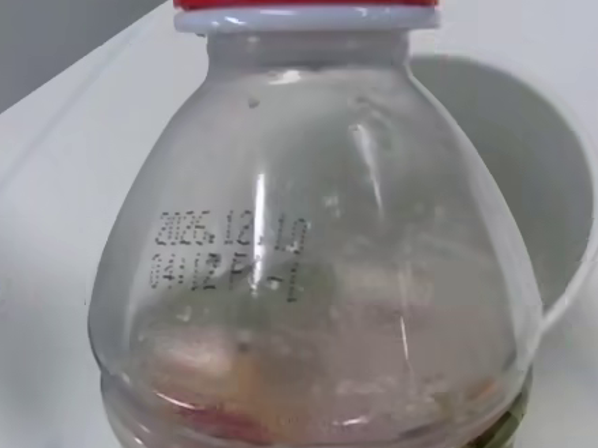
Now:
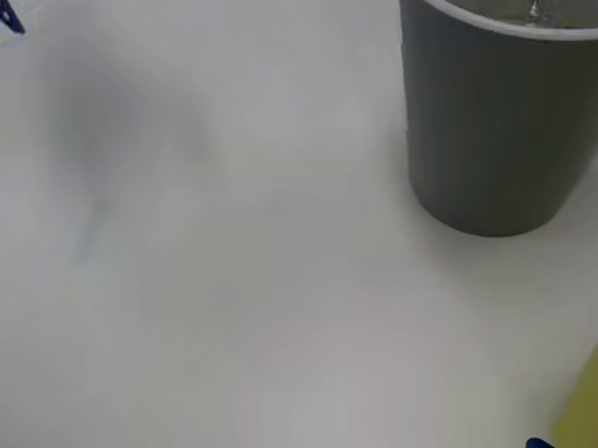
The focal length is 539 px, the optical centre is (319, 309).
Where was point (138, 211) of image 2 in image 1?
out of view
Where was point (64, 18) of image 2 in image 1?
out of view
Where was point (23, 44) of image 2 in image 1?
out of view
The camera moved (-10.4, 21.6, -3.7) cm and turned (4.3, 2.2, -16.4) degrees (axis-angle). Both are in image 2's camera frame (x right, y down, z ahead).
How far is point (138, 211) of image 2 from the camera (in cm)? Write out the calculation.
In image 1: out of view, so can't triangulate
Depth by eye ~ 54.8 cm
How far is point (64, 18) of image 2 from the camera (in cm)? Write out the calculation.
In image 1: out of view, so can't triangulate
Depth by eye ~ 70.4 cm
